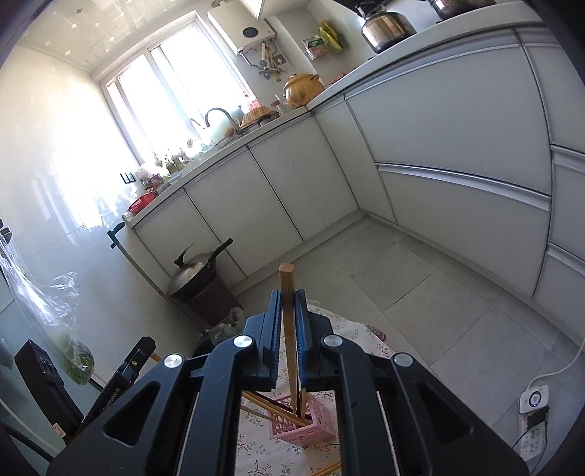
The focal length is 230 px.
Say the depth of the white cabinets at (x=255, y=197). (in centimeters) Round it.
Answer:
120 centimetres
What is the distance between the camera and point (x=298, y=163)? (in centimeters) Round it.
Answer:
119 centimetres
Camera distance of point (x=434, y=179)? (in centimeters) Round it.
Answer:
58 centimetres
